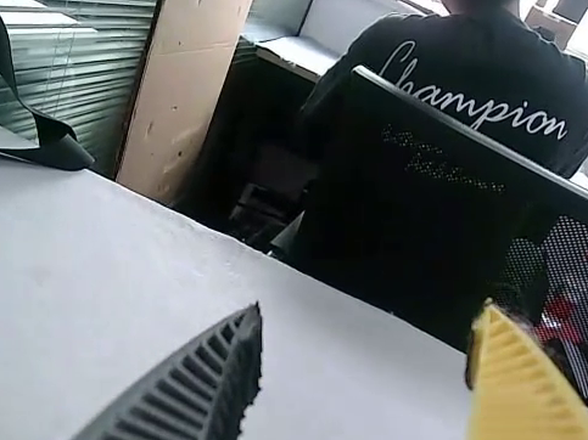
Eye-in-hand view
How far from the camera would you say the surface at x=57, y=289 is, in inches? 15.2 inches, roughly.
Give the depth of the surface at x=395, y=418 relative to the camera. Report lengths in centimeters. It's about 40.2 centimeters away.
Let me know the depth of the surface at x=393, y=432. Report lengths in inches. Depth: 15.3 inches.
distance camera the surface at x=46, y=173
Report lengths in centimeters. It's 51.0 centimeters away.
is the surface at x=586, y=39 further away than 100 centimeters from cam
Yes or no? Yes
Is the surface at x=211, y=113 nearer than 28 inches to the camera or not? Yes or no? No
